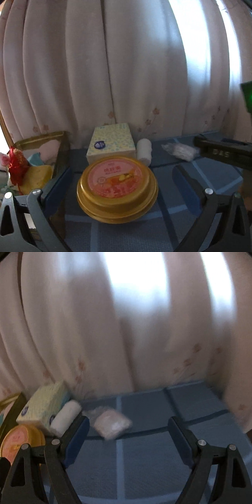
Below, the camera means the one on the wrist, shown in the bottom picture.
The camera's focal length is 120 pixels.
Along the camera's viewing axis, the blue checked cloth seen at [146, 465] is 12.3 centimeters out.
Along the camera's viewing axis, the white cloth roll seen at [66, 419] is 19.0 centimeters out.
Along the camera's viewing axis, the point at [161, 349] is 20.9 centimeters out.
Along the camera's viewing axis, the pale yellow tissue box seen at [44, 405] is 18.6 centimeters out.
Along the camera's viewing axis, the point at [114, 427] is 16.9 centimeters out.
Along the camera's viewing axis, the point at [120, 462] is 13.2 centimeters out.
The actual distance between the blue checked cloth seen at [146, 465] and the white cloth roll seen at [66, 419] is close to 15.7 centimeters.
